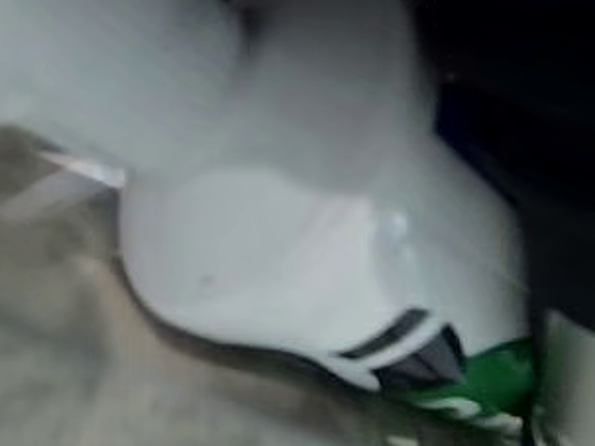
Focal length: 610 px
Measured in 3D, the distance from point x=401, y=162 to point x=175, y=18 is 3.2cm.
Point x=501, y=224 lies at roughly 8.8cm from the camera.
A string stretched from point x=425, y=207 to point x=40, y=77 would measure 4.9cm.
From the viewpoint of this photo, point x=162, y=242 is 8.6cm away.
Point x=370, y=193 and point x=162, y=242 sit about 3.0cm from each other.
